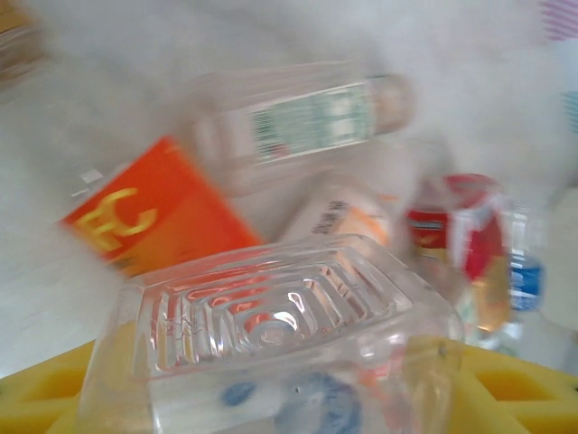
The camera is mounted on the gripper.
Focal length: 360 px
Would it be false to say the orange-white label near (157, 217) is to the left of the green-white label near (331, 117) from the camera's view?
no
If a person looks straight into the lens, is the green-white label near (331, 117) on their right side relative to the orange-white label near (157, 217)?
no
